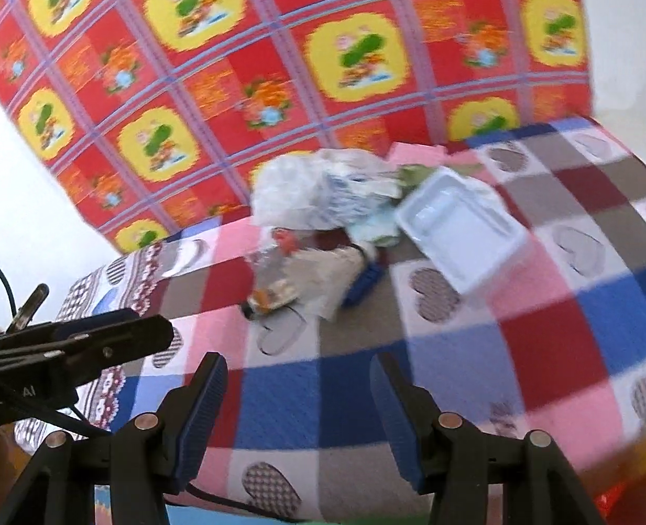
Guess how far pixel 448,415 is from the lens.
About 0.078 meters
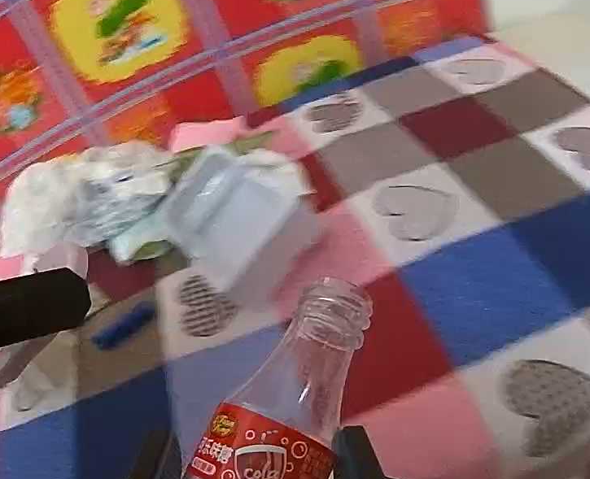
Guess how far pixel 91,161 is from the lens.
About 0.435 meters
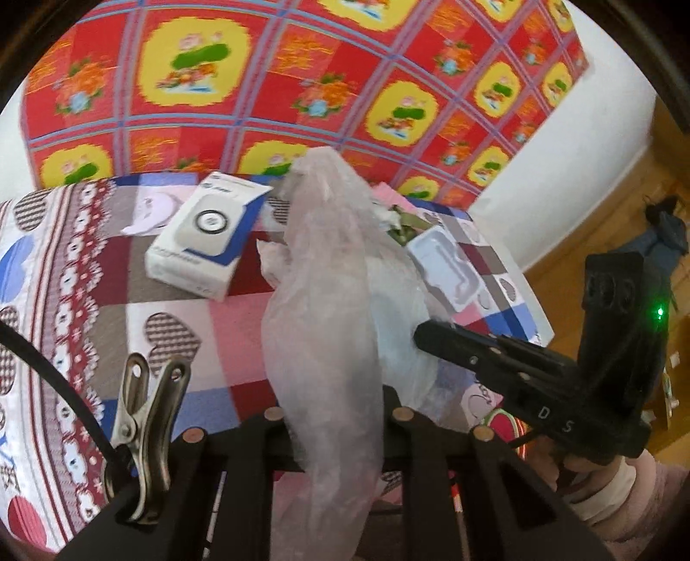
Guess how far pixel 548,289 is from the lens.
About 1.387 meters
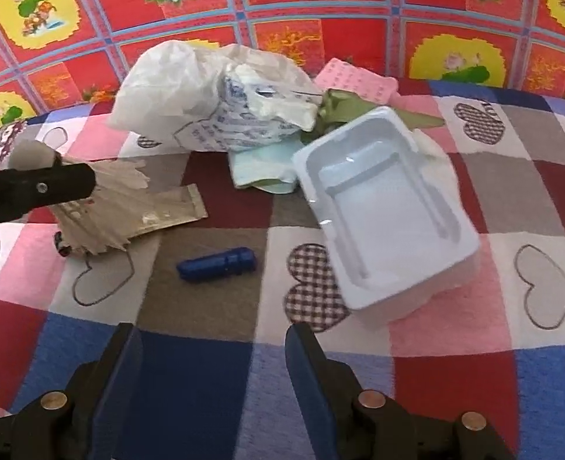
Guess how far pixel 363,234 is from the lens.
About 0.206 meters
